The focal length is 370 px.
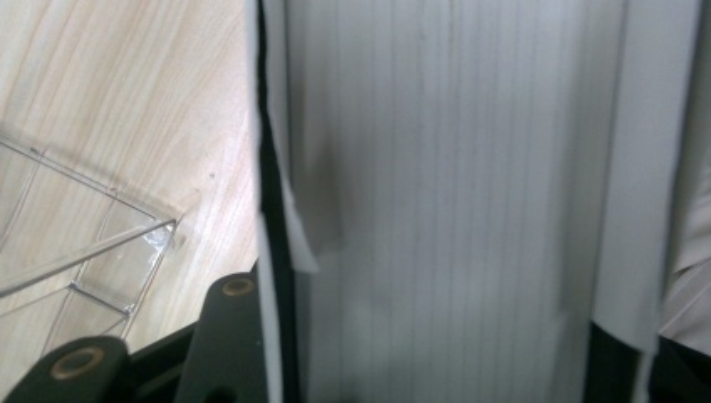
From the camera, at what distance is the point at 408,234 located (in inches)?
2.44

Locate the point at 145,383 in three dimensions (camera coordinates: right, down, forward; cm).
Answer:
(-3.6, 3.1, 6.1)

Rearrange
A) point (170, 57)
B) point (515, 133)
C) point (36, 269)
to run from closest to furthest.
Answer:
1. point (515, 133)
2. point (170, 57)
3. point (36, 269)

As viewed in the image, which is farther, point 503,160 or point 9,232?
point 9,232

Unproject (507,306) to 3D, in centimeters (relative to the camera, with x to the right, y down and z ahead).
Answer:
(2.6, 1.8, 6.3)

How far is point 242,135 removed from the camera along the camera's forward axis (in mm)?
243

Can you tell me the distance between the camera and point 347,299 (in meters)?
0.063

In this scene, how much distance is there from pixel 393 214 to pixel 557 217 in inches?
1.10

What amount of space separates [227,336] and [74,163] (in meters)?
0.254

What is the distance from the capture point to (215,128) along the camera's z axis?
0.242m

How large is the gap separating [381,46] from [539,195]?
0.036m

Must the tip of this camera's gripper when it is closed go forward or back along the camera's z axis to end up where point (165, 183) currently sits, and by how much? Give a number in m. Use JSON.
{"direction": "forward", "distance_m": 0.134}

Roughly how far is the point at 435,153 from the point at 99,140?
0.859 feet

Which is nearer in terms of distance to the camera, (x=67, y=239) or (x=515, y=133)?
(x=515, y=133)

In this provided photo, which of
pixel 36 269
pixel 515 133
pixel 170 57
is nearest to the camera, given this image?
pixel 515 133

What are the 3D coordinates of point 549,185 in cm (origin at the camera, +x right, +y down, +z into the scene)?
(3.2, -0.3, 6.1)

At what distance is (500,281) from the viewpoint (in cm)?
6.3

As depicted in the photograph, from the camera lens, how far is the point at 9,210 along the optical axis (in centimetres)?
24.9

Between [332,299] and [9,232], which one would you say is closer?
[332,299]

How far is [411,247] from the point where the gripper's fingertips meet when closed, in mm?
51

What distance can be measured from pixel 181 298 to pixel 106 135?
123 mm

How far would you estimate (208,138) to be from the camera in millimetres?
243

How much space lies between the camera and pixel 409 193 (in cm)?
6.1

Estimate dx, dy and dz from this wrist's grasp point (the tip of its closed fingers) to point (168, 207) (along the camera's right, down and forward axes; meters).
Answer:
(-0.139, -0.004, 0.137)

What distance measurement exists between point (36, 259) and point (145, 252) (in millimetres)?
77

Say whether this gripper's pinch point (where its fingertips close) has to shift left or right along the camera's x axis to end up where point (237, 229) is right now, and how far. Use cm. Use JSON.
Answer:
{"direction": "left", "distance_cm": 9.2}

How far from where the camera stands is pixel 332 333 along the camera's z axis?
6.4cm
